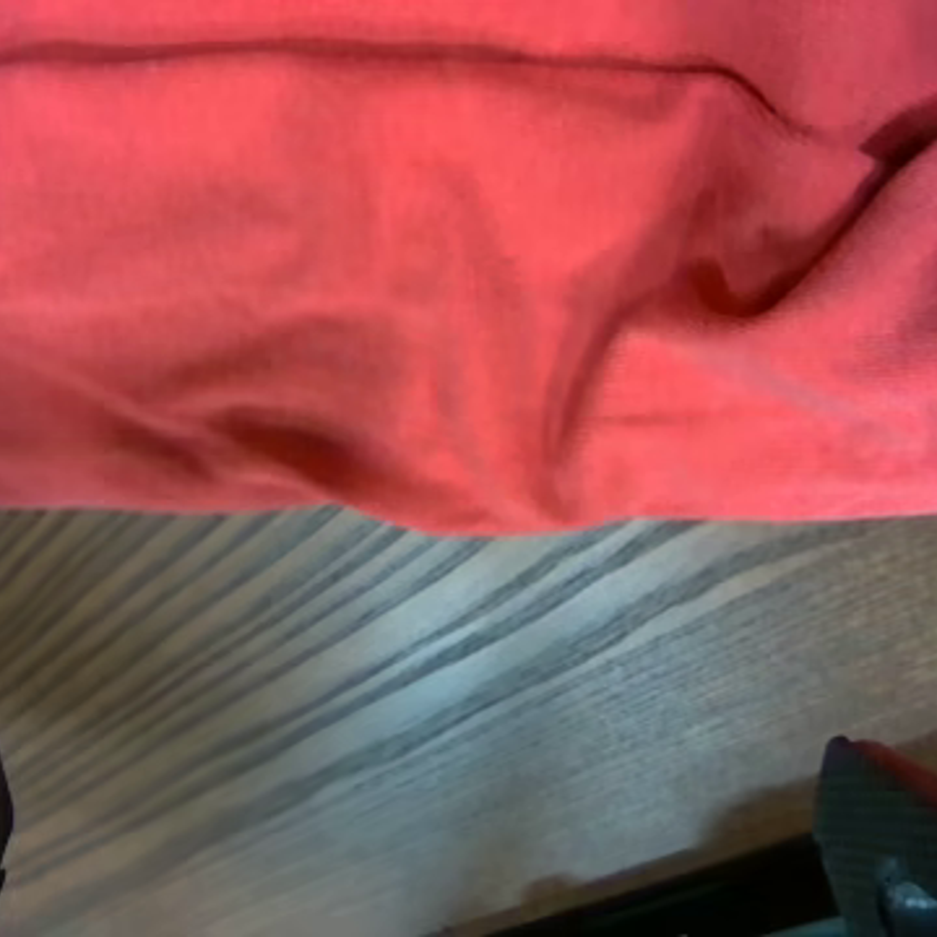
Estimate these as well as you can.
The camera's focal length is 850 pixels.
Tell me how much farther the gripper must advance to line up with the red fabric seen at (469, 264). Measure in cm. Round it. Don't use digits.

Ten centimetres

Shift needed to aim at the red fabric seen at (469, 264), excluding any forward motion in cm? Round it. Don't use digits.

Right by one centimetre, up by four centimetres

